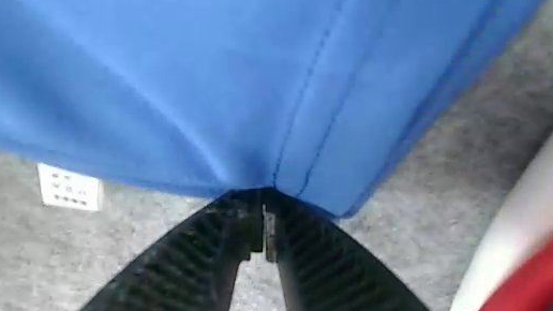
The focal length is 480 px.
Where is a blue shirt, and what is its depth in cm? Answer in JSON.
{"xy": [223, 24], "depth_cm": 10.1}
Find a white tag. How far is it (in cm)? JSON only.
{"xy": [70, 187], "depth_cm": 14.1}
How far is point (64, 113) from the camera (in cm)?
12.3
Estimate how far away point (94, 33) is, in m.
0.108
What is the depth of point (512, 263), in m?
0.119
